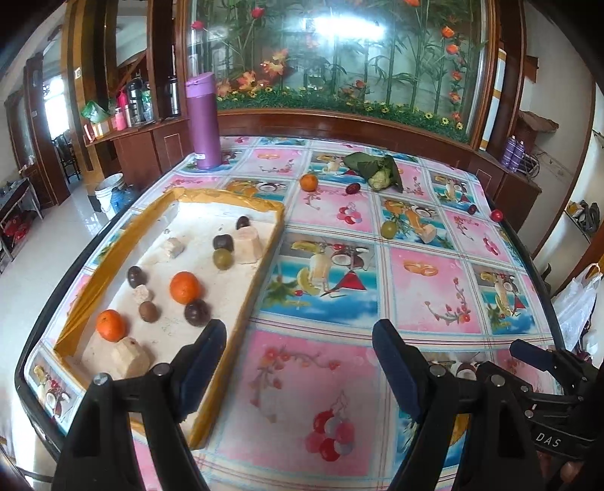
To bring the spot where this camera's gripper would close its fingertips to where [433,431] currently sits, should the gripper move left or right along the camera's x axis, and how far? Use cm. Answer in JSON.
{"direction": "right", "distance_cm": 3.8}

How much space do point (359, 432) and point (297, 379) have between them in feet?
0.24

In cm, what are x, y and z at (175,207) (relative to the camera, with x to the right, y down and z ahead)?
(-19.2, -8.2, 32.1)

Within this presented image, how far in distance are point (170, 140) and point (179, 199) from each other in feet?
4.13

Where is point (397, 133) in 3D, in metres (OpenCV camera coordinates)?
(0.542, -0.692, 1.052)

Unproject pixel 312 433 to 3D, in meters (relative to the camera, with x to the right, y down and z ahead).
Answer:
(0.011, 0.140, 0.149)

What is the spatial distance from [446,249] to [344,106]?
1.12 meters

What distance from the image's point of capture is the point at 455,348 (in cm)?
20.0

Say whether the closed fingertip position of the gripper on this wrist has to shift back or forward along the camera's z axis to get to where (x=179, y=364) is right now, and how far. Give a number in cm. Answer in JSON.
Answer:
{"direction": "back", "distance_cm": 5.8}

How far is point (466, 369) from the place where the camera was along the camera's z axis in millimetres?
180

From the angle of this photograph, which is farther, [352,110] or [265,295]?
[352,110]

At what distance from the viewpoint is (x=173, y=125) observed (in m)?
1.12

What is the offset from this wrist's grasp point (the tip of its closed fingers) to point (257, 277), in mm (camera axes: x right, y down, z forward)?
(-38, -19, 83)

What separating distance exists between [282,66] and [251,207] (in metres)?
1.15

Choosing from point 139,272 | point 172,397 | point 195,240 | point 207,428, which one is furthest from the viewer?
point 195,240

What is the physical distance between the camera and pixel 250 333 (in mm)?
212

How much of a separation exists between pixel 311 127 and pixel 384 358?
4.283 feet

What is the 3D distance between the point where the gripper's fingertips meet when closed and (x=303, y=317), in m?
0.10

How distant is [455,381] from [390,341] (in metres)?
0.04

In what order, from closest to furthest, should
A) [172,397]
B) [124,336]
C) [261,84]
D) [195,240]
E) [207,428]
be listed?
[172,397], [207,428], [124,336], [195,240], [261,84]

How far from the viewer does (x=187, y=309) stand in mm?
202

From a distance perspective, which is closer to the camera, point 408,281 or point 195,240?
point 408,281

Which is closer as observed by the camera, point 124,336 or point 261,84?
point 124,336

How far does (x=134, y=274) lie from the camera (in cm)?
22.6

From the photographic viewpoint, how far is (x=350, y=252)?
0.962ft

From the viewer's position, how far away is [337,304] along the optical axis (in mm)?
241

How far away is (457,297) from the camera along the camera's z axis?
248 millimetres
